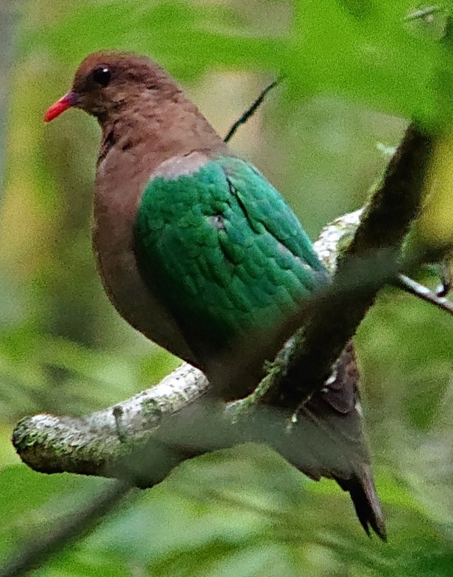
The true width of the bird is nine centimetres.
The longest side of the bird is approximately twenty-six centimetres.
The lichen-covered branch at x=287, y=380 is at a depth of fifty-two centimetres.
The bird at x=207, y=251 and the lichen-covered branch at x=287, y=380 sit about eleven centimetres from each other.
